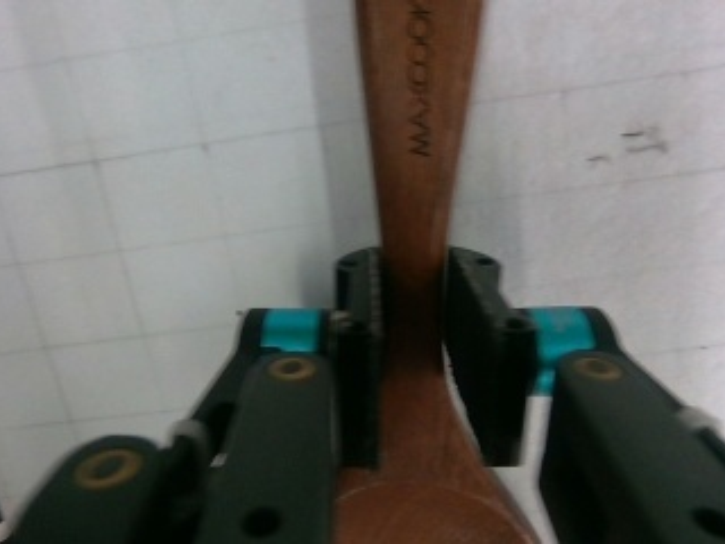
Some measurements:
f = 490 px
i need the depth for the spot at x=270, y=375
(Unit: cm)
~6.4 cm
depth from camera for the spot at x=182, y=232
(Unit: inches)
~4.2 in
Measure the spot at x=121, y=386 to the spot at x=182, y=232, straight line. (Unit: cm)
~4.2 cm
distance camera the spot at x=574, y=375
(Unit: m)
~0.064 m
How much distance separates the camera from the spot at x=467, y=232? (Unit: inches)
~4.1 in
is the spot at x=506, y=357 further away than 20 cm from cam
no
